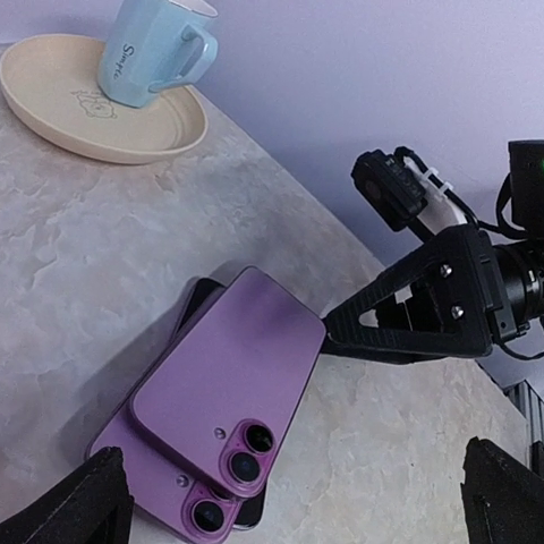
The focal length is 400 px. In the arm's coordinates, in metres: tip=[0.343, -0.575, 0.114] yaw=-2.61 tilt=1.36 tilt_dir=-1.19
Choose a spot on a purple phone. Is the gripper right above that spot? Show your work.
Purple phone: pixel (219, 402)
Where the gripper would land: (182, 521)
Offset right in the picture ~ 0.007 m
Offset up in the picture ~ 0.057 m
Picture right, in the arm's axes = (cos(yaw), sin(yaw)) = (cos(-2.61), sin(-2.61)) = (-0.862, -0.507)
Picture up, in the arm's axes = (-sin(yaw), cos(yaw)) = (0.507, -0.862)
Move = offset right * picture right + offset up * picture up = 0.007 * (-0.862, -0.507) + 0.057 * (0.507, -0.862) = (0.023, -0.053) m
Target = tip + move = (0.343, -0.575) + (0.023, -0.053) = (0.366, -0.628) m
Length of the move = sqrt(0.023**2 + (-0.053)**2) = 0.058 m
Lined up (within 0.02 m)? 0.058 >= 0.02, so no
